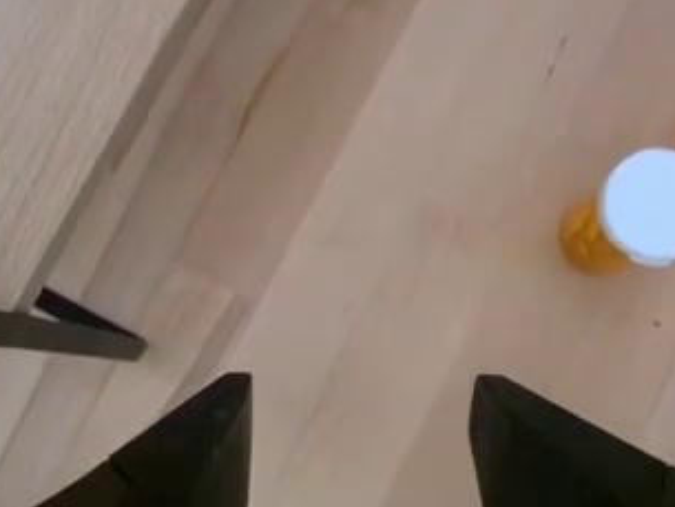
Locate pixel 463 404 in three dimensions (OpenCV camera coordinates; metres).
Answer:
(0.057, 0.069, 0.328)

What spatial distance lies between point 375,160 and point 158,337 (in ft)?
0.43

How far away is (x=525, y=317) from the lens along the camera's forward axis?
336mm

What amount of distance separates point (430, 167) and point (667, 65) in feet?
0.41

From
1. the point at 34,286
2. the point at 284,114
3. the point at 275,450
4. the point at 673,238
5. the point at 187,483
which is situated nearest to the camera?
the point at 187,483

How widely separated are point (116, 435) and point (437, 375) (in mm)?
150

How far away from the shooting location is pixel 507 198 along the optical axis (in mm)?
346

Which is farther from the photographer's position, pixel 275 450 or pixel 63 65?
pixel 275 450

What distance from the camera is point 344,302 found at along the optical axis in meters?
0.34

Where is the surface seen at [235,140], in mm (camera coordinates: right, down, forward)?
(-50, -54, 347)

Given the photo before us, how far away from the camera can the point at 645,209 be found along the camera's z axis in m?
0.28

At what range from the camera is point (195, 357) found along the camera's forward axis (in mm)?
328

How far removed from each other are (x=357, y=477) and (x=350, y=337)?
0.06 m

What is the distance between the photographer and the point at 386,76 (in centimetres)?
35.5

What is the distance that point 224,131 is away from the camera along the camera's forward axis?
1.141ft

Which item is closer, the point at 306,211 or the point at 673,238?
the point at 673,238

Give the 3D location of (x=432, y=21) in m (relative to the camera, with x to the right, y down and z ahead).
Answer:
(0.046, -0.113, 0.361)

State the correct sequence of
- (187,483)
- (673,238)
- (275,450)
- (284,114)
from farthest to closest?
(284,114), (275,450), (673,238), (187,483)

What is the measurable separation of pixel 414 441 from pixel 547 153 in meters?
0.15

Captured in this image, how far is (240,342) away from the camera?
12.99 inches

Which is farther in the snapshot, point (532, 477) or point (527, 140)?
point (527, 140)

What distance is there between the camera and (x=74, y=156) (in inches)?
7.68

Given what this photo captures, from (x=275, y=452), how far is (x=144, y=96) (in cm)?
18.0
